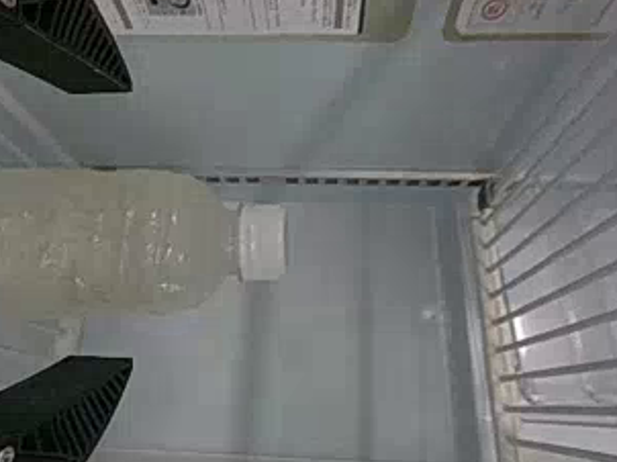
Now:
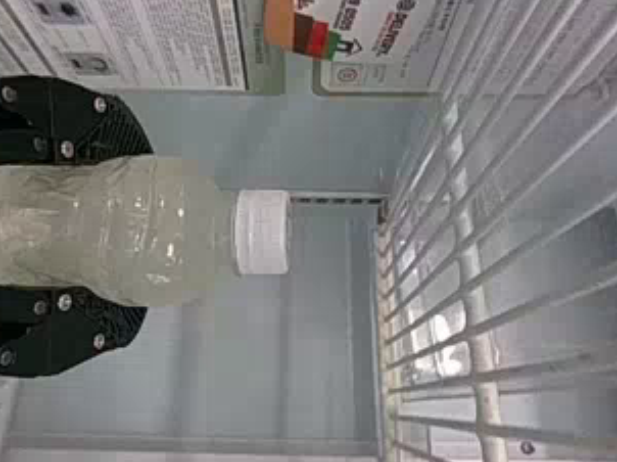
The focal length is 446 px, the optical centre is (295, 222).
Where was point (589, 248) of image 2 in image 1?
out of view
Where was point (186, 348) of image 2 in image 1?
[255, 350]
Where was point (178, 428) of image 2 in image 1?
[249, 445]
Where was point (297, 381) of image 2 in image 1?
[384, 391]
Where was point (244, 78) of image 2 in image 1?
[359, 17]
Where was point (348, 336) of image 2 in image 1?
[442, 339]
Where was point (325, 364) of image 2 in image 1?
[417, 372]
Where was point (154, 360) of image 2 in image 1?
[218, 364]
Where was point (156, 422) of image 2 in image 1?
[222, 435]
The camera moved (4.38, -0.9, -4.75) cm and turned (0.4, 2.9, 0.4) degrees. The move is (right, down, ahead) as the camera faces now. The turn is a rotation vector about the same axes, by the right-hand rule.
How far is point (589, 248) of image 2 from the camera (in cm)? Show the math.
In image 1: out of view, so can't triangulate
Estimated depth ≈ 36.4 cm
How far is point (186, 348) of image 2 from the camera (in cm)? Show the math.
In image 1: (255, 350)
Lens distortion: small
Corrected for the turn = (255, 350) rotated by (-0.4, -2.9, -0.4) degrees = (233, 354)
Disparity in x = 233 − 186 = 47 px
Pixels from centre = 233 − 295 = -62 px
Depth = (focal length × move right − pixels from centre × move ahead) / disparity = (446 × 4.38 − (-62) × (-4.75)) / 47 = (1953.48 − 294.5) / 47 = 1658.98 / 47 = 35.3 cm
